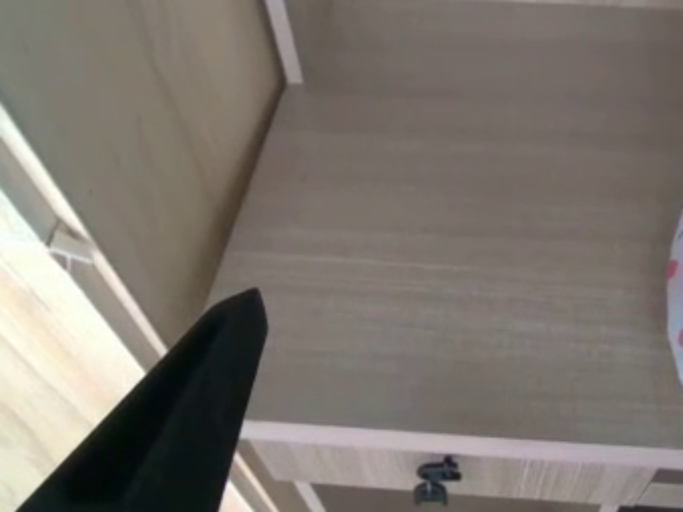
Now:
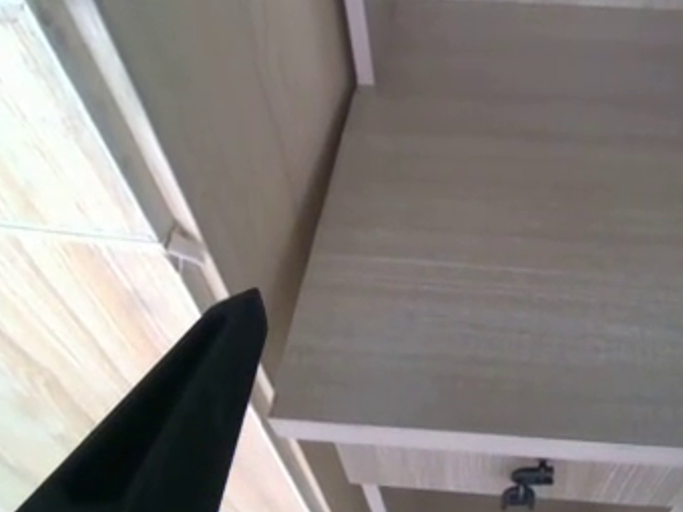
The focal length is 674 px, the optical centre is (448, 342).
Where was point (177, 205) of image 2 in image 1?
[58, 204]
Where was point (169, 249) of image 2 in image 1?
[53, 248]
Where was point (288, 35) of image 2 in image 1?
[195, 34]
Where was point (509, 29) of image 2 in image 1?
[443, 27]
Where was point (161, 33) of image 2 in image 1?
[24, 32]
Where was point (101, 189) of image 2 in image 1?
out of view
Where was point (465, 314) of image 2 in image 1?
[373, 310]
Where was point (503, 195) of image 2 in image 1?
[421, 192]
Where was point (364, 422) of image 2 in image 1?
[263, 418]
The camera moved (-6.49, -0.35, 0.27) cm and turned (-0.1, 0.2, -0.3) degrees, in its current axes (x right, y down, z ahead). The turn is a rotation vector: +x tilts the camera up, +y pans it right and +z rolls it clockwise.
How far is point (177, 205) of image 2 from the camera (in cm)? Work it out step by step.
Same point in image 1: (58, 204)
Lens distortion: small
With the camera's turn undone = (58, 204) rotated by (0.1, -0.2, 0.3) degrees = (55, 200)
Shift in x = 55 − 177 = -122 px
Pixels from centre = 55 − 448 = -393 px
Depth = (focal length × move right − pixels from centre × move ahead) / shift = (674 × (-6.49) − (-393) × 0.27) / (-122) = (-4374.26 − (-106.11)) / (-122) = -4268.15 / (-122) = 35.0 cm
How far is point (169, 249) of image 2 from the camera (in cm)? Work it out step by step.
Same point in image 1: (53, 248)
Lens distortion: small
With the camera's turn undone = (53, 248) rotated by (0.1, -0.2, 0.3) degrees = (50, 245)
Shift in x = 50 − 169 = -119 px
Pixels from centre = 50 − 448 = -398 px
Depth = (focal length × move right − pixels from centre × move ahead) / shift = (674 × (-6.49) − (-398) × 0.27) / (-119) = (-4374.26 − (-107.46)) / (-119) = -4266.8 / (-119) = 35.9 cm
